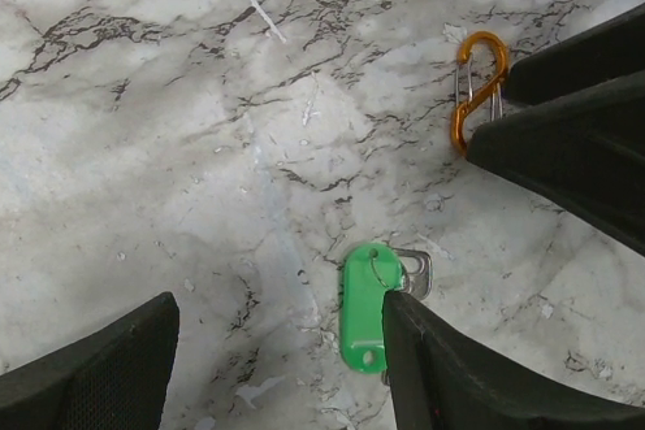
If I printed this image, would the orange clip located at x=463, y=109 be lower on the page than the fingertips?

no

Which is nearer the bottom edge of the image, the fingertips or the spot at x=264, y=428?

the spot at x=264, y=428

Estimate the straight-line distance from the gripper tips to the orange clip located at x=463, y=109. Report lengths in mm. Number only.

114

